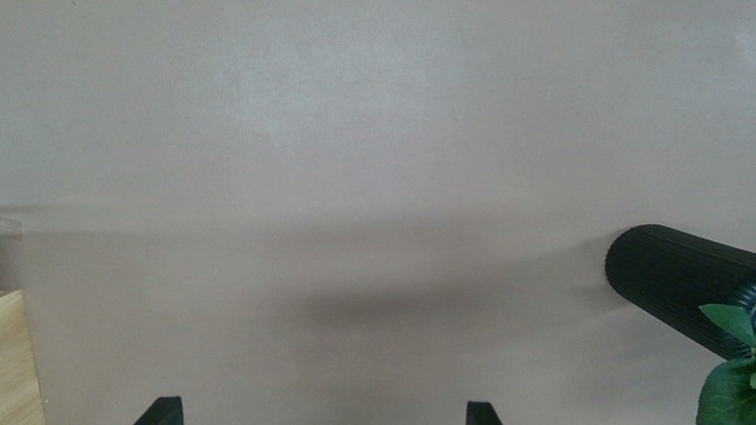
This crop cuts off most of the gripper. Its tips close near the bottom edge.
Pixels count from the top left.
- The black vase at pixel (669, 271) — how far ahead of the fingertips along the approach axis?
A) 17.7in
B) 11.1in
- B)
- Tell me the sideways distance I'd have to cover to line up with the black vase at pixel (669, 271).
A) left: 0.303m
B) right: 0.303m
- B)
